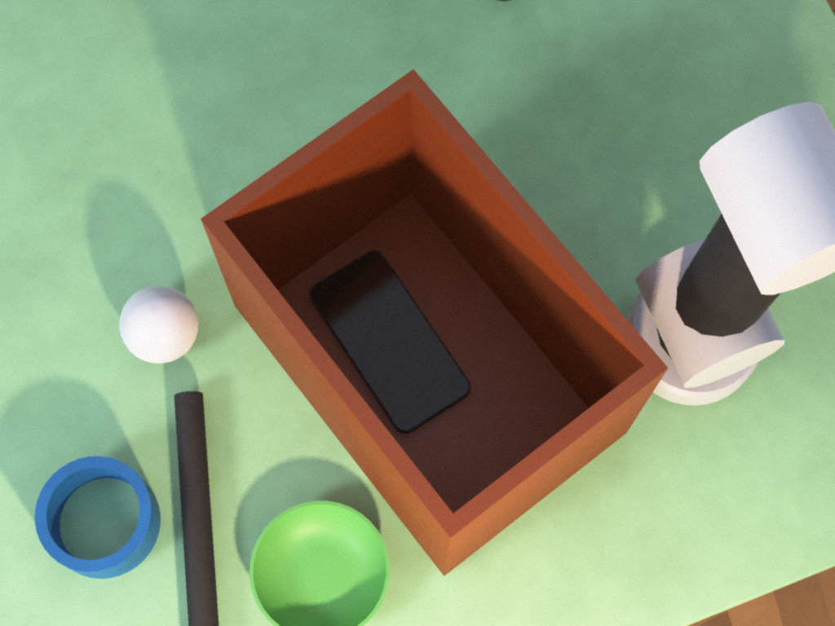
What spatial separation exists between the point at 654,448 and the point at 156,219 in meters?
0.49

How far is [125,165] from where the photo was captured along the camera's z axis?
53.16 inches

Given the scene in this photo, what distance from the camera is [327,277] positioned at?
1308 mm

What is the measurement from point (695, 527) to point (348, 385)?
0.37 m

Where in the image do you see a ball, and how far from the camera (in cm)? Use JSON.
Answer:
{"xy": [158, 324], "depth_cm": 123.9}

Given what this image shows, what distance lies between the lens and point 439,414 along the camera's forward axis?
1277 millimetres

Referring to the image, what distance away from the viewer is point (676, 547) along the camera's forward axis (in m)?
1.25

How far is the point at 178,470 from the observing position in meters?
1.25

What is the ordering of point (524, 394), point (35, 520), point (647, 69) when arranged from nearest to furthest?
point (35, 520) < point (524, 394) < point (647, 69)

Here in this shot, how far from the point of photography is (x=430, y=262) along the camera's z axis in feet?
4.33

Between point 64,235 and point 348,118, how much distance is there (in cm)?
34.4

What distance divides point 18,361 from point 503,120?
48.6cm

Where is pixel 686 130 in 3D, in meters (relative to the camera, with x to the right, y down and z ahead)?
(0.247, -0.168, 1.362)

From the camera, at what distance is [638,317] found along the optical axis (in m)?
1.27

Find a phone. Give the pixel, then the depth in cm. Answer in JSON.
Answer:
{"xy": [390, 341], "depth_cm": 129.1}

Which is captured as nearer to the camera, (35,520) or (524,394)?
(35,520)

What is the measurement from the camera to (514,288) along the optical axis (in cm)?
124.1

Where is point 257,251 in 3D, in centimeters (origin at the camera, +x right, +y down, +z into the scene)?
(-13.0, -5.0, 119.9)

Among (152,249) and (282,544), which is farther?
(152,249)
